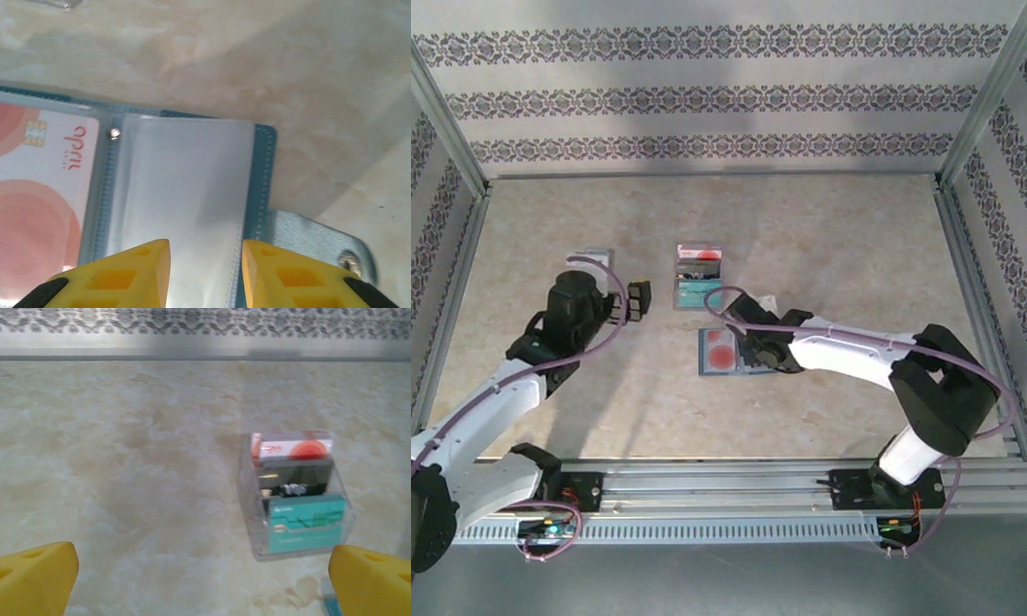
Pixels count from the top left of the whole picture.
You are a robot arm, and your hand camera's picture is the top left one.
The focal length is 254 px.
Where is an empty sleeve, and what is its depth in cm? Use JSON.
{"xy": [186, 187], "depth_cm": 12.0}
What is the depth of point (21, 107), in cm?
11.2
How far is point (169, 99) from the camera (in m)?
0.128
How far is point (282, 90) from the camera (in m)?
0.132
